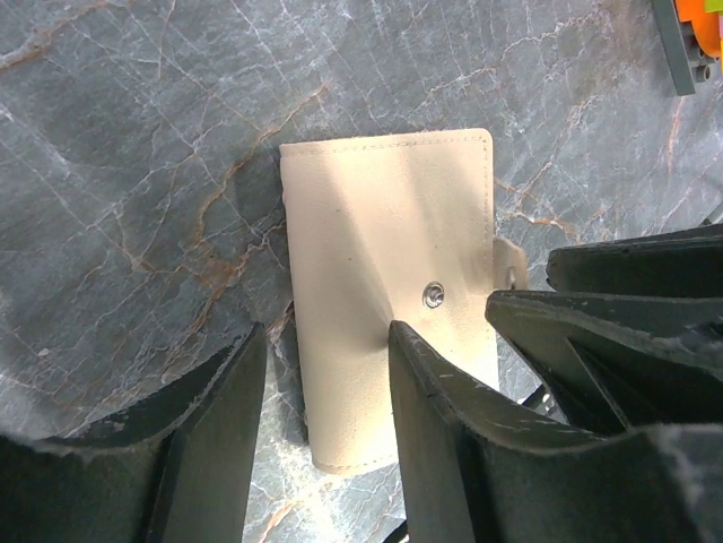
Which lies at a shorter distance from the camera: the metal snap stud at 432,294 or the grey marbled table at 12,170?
grey marbled table
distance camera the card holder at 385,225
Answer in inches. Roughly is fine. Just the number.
6
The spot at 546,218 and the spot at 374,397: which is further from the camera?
spot at 546,218
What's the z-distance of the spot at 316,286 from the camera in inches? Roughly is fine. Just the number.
6
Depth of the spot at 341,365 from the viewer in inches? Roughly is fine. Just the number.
6
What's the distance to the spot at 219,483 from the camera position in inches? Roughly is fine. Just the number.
3
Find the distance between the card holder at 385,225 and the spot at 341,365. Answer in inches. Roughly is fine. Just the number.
2
